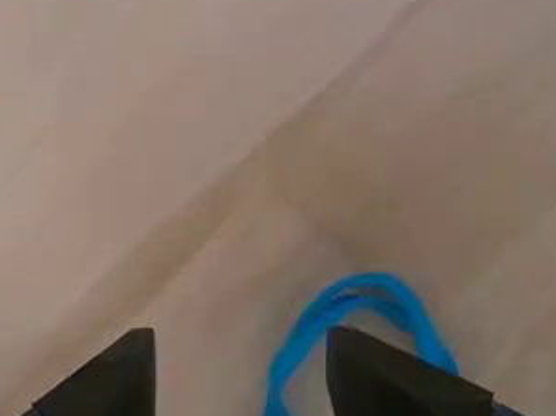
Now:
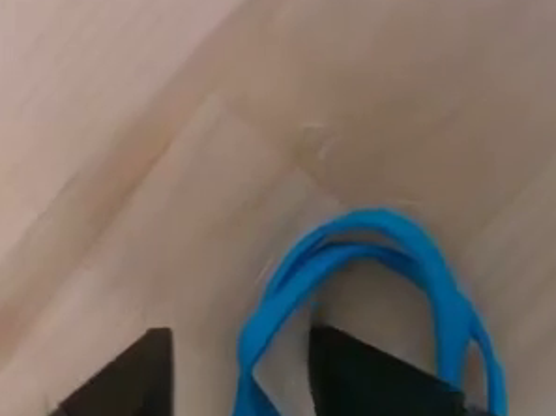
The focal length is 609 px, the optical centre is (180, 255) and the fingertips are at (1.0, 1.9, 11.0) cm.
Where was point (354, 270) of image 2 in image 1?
[361, 319]
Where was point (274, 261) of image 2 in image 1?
[299, 309]
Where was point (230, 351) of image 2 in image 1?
[261, 379]
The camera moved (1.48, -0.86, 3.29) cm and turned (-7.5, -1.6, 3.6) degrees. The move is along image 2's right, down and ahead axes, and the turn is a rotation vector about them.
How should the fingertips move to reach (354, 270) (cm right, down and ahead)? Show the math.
Match in image 1: (361, 319)
Lens distortion: small
Corrected for the turn = (361, 319) rotated by (7.5, 1.6, -3.6) degrees = (380, 227)
Shift in y = 227 − 270 = -43 px
Pixels from centre = 227 − 255 = -28 px
Depth = (focal length × move down − pixels from centre × move ahead) ÷ shift = (609 × (-0.86) − (-28) × 3.29) ÷ (-43) = (-523.74 − (-92.12)) ÷ (-43) = -431.62 ÷ (-43) = 10.0 cm
Right of the camera = (x − centre x) × depth ÷ focal length = (354 − 180) × 10.0 ÷ 609 = 2.9 cm
Down from the camera = (y − centre y) × depth ÷ focal length = (270 − 255) × 10.0 ÷ 609 = 0.2 cm
Offset = (right, down, depth) − fingertips = (2.9, 0.2, 10.0) − (1.0, 1.9, 11.0) = (1.9, -1.7, -1.0) cm
Between the fingers? no
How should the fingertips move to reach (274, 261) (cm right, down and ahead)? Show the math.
Match in image 1: (299, 309)
Lens distortion: small
Corrected for the turn = (299, 309) rotated by (7.5, 1.6, -3.6) degrees = (317, 221)
Shift in x = 317 − 274 = 43 px
Pixels from centre = 317 − 180 = 137 px
Depth = (focal length × move right − pixels from centre × move ahead) ÷ shift = (609 × 1.48 − 137 × 3.29) ÷ 43 = (901.32 − 450.73) ÷ 43 = 450.59 ÷ 43 = 10.5 cm
Right of the camera = (x − centre x) × depth ÷ focal length = (274 − 180) × 10.5 ÷ 609 = 1.6 cm
Down from the camera = (y − centre y) × depth ÷ focal length = (261 − 255) × 10.5 ÷ 609 = 0.1 cm
Offset = (right, down, depth) − fingertips = (1.6, 0.1, 10.5) − (1.0, 1.9, 11.0) = (0.6, -1.8, -0.5) cm
Between the fingers? no
